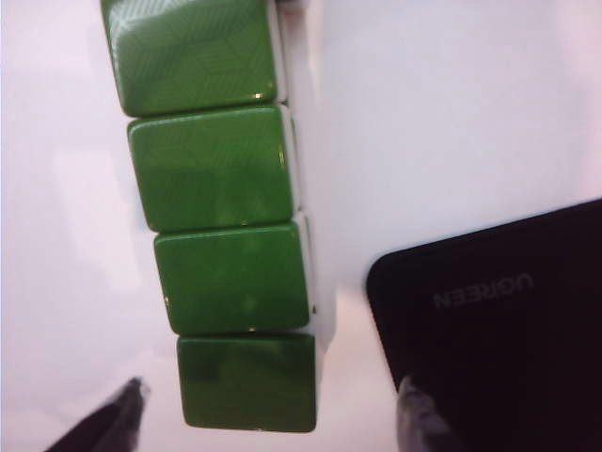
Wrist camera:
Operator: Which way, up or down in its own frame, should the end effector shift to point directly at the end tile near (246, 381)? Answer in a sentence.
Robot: To aim directly at the end tile near (246, 381), the end effector must shift, in its own frame, down.
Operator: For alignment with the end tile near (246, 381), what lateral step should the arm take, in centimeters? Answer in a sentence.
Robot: For the fingers to line up with the end tile near (246, 381), the hand should shift 1.0 cm left.
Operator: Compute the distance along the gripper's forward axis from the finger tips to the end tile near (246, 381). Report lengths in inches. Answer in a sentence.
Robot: Counting only the direction the gripper points, the end tile near (246, 381) is ahead of the jaw tips by 1.1 in.
